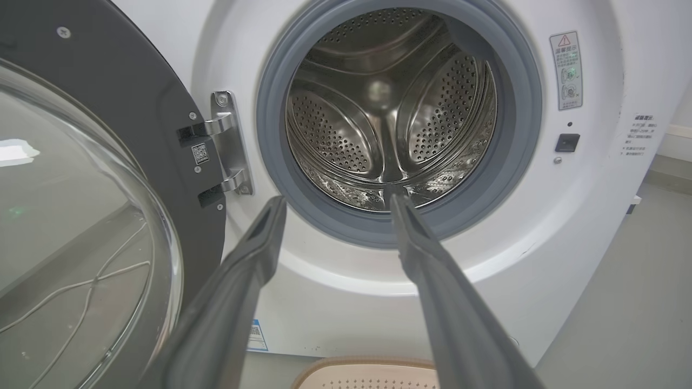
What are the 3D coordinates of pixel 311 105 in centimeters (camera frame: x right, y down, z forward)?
(-8.9, -21.9, 71.0)

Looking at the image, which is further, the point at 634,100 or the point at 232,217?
the point at 232,217

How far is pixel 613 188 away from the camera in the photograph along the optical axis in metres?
0.31

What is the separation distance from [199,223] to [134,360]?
139mm

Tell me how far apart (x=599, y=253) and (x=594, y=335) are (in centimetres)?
38.9

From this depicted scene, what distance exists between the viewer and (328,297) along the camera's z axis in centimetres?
44.8

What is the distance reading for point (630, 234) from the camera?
33.75 inches

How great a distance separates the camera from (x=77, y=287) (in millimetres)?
229

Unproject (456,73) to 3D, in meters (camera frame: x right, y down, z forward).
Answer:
(0.275, -0.282, 0.652)

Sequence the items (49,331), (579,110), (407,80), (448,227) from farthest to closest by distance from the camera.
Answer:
(407,80) > (448,227) > (579,110) > (49,331)

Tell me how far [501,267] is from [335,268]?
0.25 metres

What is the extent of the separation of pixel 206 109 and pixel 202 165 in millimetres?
76

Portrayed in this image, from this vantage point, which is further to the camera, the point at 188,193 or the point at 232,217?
the point at 232,217

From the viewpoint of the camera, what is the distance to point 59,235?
0.693 ft

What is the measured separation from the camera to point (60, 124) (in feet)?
0.60

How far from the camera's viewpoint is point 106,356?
245mm

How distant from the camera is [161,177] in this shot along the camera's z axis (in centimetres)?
26.0

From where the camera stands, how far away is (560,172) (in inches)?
12.89

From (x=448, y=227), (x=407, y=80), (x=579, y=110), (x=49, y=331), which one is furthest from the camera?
(x=407, y=80)

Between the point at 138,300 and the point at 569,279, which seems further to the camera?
the point at 569,279

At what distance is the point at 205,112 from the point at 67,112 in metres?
0.15

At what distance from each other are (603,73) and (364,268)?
0.39 meters

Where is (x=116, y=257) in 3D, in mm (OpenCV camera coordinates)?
(-218, 68, 249)
